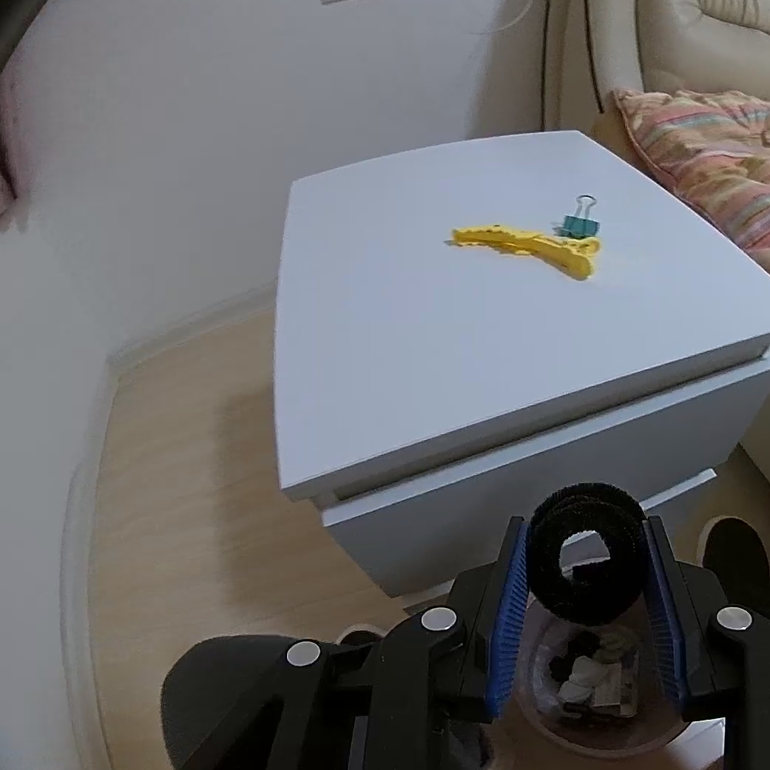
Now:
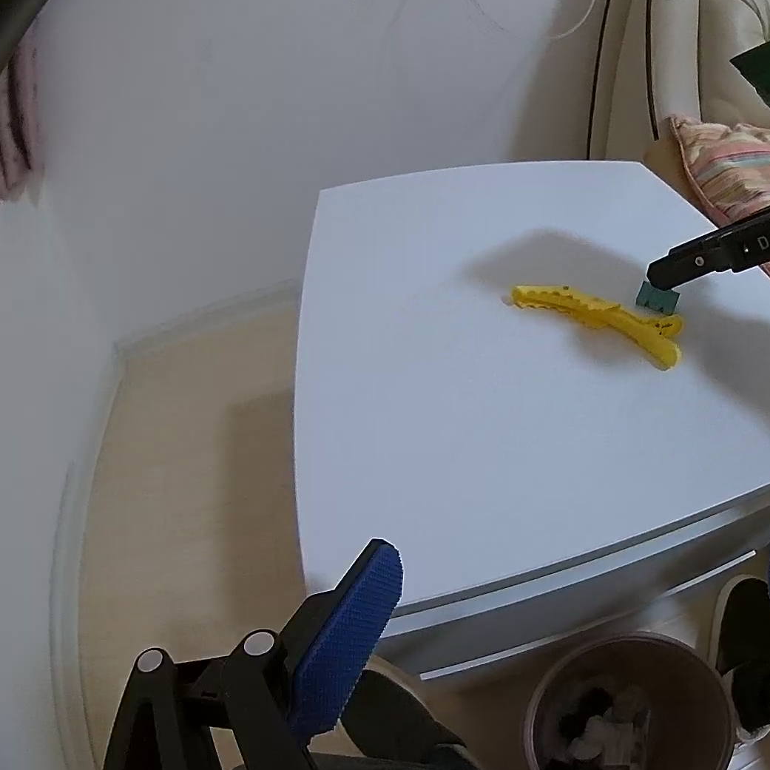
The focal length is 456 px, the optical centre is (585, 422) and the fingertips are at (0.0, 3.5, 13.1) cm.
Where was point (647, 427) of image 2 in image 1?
[565, 322]
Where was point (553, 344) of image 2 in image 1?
[489, 271]
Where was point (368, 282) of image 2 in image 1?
[337, 243]
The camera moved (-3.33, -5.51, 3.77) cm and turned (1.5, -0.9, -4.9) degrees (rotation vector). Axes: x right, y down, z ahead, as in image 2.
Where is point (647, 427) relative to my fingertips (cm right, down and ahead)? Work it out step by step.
Match in image 1: (565, 322)
Lens distortion: small
Without the rotation = (565, 322) rotated by (-1.5, 0.9, 4.9) degrees = (580, 333)
Parallax in y = 333 - 427 = -94 px
Pixels from centre = 333 - 422 = -89 px
Depth = (focal length · move down - pixels from centre · move ahead) / parallax = (456 · (-5.51) - (-89) · 3.77) / (-94) = (-2512.56 - (-335.53)) / (-94) = -2177.03 / (-94) = 23.2 cm
Right of the camera = (x - centre x) · depth / focal length = (647 - 585) · 23.2 / 456 = 3.2 cm
Down from the camera = (y - centre y) · depth / focal length = (427 - 422) · 23.2 / 456 = 0.3 cm
From the fingertips = (right, down, depth) - fingertips = (3.2, 0.3, 23.2) - (0.0, 3.5, 13.1) = (3.2, -3.2, 10.1) cm
Between the fingers? no
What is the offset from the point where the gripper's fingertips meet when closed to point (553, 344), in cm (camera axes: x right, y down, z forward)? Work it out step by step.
Match in image 1: (489, 271)
Lens distortion: too large to triangulate
Estimated depth ≈ 25.0 cm
Right of the camera = (x - centre x) · depth / focal length = (553 - 585) · 25.0 / 456 = -1.8 cm
Down from the camera = (y - centre y) · depth / focal length = (344 - 422) · 25.0 / 456 = -4.3 cm
From the fingertips = (right, down, depth) - fingertips = (-1.8, -4.3, 25.0) - (0.0, 3.5, 13.1) = (-1.8, -7.8, 11.9) cm
Between the fingers? no
